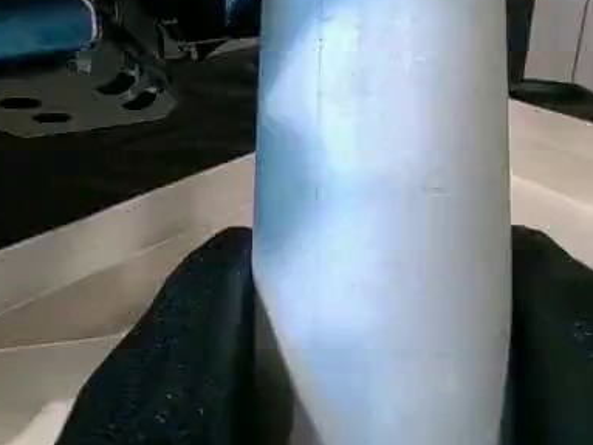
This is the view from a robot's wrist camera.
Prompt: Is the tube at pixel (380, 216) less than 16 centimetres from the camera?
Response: Yes

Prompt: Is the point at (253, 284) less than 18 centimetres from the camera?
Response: Yes

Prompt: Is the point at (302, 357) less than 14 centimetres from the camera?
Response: Yes

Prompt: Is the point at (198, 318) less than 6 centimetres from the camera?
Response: No

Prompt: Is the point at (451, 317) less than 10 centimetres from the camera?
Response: Yes

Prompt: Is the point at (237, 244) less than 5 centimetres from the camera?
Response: No

